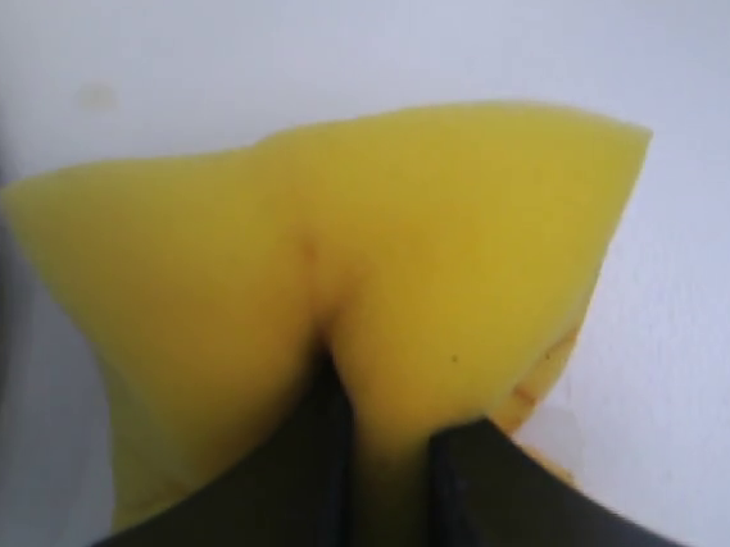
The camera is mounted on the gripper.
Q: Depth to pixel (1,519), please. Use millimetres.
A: Approximately 148 millimetres
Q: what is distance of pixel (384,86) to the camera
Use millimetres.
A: Approximately 150 millimetres
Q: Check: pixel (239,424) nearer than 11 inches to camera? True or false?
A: True
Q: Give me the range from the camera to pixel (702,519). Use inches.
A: Approximately 5.7 inches
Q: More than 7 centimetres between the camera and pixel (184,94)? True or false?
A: True
